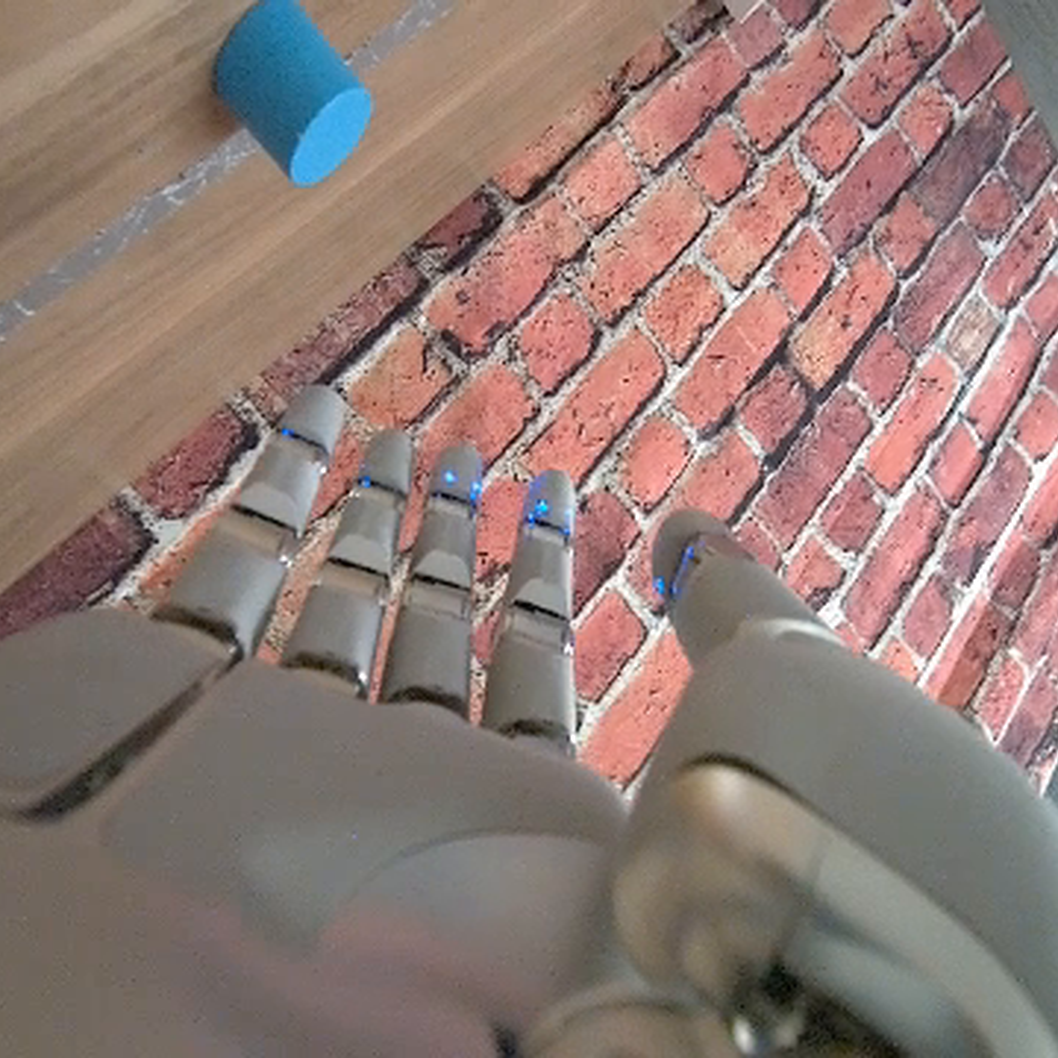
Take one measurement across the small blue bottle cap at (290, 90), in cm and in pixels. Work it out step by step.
Physical size ≈ 3.8 cm
Edges: (244, 129), (337, 52)
Apparent size = √((337 - 244)² + (129 - 52)²) = 121 px
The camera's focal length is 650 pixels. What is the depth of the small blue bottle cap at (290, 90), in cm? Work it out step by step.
Distance from the camera = focal length · physical size / apparent size = 650 · 3.8 / 121 = 20.4 cm
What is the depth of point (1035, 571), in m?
0.763
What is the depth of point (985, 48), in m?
0.863
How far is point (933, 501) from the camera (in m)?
0.713
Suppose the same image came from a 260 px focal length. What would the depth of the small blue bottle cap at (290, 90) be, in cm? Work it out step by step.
Distance from the camera = focal length · physical size / apparent size = 260 · 3.8 / 121 = 8.2 cm
